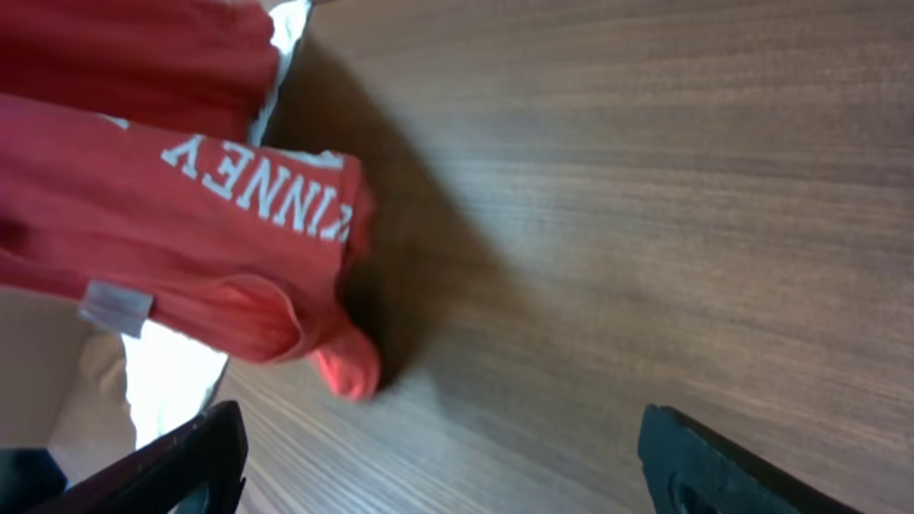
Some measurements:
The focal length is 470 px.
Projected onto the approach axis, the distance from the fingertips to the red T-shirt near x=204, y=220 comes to 8.5 inches.
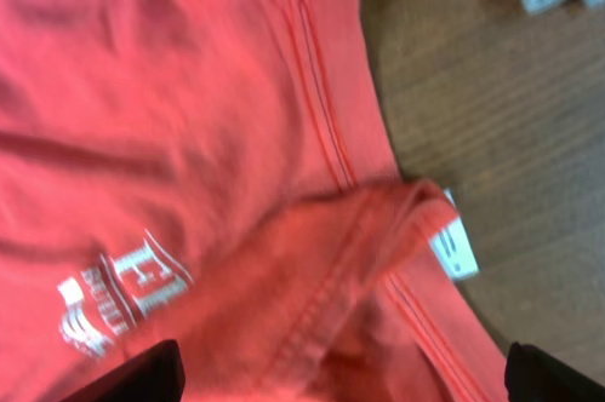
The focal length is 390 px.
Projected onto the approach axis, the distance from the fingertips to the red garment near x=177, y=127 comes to 3.1 inches.
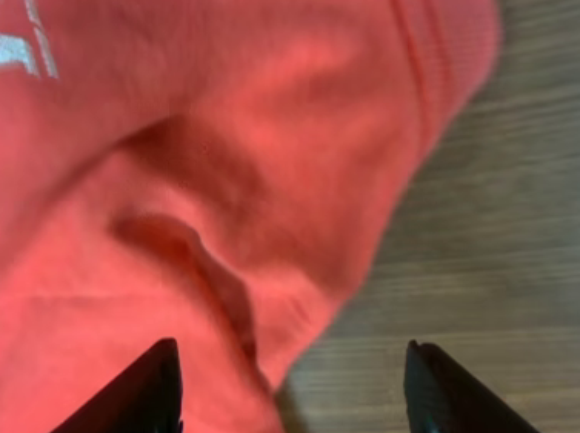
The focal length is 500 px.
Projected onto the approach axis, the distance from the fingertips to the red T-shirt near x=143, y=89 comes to 2.4 inches.
